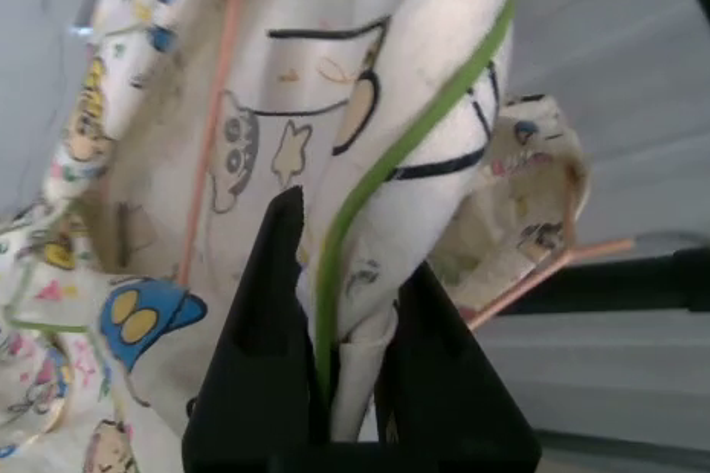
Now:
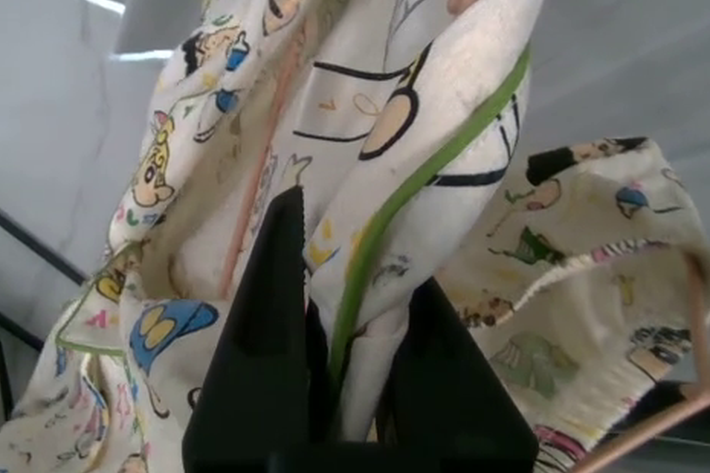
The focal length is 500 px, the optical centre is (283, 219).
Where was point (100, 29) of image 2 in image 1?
[61, 2]
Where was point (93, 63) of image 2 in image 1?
[51, 34]
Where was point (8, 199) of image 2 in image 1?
out of view
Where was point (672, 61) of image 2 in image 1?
[589, 68]
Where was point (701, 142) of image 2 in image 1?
[611, 146]
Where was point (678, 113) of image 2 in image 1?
[593, 117]
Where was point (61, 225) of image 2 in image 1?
[5, 191]
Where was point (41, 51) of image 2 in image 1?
out of view
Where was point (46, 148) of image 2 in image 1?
out of view
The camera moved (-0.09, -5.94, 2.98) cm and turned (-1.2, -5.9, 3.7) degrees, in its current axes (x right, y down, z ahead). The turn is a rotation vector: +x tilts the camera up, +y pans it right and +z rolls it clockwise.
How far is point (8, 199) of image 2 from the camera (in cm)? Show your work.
Match in image 1: out of view, so can't triangulate
Estimated depth ≈ 102.3 cm
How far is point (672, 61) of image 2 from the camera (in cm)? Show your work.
Match in image 1: (589, 68)
Lens distortion: too large to triangulate
Estimated depth ≈ 61.7 cm
